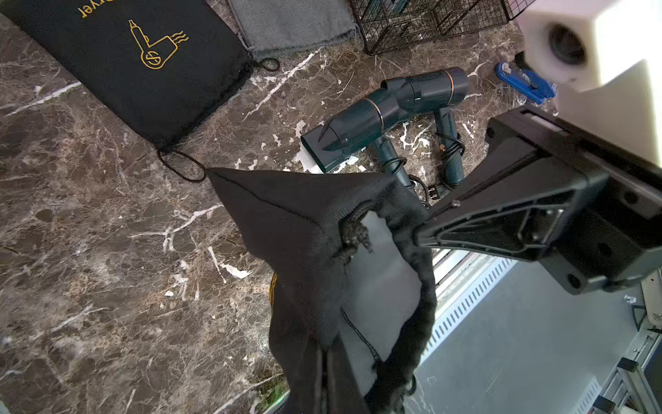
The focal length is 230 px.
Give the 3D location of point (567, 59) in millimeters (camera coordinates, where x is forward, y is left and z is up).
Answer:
(90, -95, 53)

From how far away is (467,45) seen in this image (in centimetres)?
51.4

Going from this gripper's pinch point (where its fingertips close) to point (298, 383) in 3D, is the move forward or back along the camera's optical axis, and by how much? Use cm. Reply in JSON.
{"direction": "back", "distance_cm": 2.9}

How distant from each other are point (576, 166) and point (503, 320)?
1.654ft

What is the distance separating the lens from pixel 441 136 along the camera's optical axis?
1.439ft

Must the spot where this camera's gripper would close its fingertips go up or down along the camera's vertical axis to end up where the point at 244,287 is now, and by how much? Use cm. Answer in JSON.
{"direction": "down", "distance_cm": 6.4}

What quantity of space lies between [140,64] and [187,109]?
0.082 metres

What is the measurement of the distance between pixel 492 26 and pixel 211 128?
652 millimetres

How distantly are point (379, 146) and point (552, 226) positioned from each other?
28.8 centimetres

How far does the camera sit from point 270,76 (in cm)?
38.5

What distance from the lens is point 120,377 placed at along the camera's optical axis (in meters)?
0.301

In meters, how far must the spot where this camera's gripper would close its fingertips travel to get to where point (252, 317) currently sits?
0.296

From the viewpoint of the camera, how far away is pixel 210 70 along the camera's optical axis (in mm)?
349

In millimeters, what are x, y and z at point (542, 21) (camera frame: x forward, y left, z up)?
(87, -83, 65)

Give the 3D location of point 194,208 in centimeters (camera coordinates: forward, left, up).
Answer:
(33.9, 18.8, -0.4)

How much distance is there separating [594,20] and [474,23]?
61.3cm

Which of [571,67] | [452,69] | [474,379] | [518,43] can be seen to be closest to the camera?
[571,67]

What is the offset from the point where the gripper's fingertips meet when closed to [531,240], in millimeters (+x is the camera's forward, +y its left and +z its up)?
(45, -126, 31)

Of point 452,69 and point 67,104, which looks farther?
point 452,69

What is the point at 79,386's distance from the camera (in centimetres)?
28.8

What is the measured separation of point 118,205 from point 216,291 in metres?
0.171

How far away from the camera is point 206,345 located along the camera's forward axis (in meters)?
0.331

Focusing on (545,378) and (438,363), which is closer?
(438,363)

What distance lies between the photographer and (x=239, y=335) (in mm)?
343

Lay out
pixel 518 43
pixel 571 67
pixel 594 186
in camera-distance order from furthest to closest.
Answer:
pixel 518 43, pixel 594 186, pixel 571 67

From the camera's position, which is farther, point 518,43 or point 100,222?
point 518,43

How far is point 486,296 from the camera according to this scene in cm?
47.4
